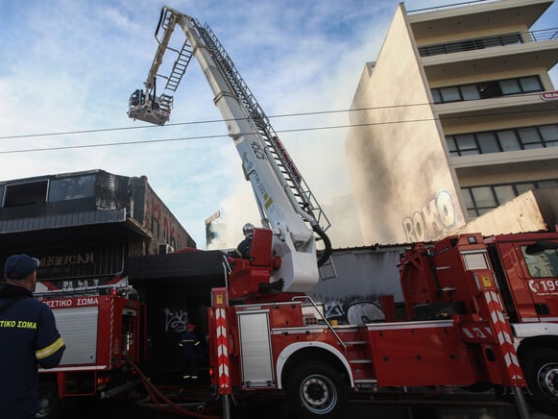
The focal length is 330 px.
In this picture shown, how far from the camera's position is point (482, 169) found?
17758mm

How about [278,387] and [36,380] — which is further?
[278,387]

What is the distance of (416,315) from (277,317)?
2913mm

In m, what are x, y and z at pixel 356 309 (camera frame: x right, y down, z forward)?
(2.75, 3.55, 11.57)

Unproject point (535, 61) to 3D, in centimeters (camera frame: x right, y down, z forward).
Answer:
(1542, -893, 1979)

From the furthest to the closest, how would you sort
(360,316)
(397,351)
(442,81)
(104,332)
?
(442,81), (360,316), (104,332), (397,351)

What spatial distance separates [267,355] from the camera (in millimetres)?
5365

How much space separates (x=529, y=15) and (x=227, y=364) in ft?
87.2

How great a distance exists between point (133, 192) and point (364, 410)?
11043 mm

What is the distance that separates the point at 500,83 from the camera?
20.2 metres

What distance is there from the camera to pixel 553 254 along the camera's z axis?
5.55m

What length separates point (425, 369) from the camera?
508 centimetres

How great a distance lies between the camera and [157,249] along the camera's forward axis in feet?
47.8

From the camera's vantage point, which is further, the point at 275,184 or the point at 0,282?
the point at 0,282

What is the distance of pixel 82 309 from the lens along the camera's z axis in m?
6.73

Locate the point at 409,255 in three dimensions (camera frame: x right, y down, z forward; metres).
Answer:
(2.83, 0.99, 7.10)

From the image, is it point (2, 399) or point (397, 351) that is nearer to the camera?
point (2, 399)

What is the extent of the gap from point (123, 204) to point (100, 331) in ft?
22.7

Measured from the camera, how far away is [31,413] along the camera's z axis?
2321 millimetres

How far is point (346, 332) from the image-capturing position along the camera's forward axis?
5.50 m

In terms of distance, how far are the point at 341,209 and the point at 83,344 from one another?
3770 cm

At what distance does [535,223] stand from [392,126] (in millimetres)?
14567

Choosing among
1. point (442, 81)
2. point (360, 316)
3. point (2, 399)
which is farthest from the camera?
point (442, 81)
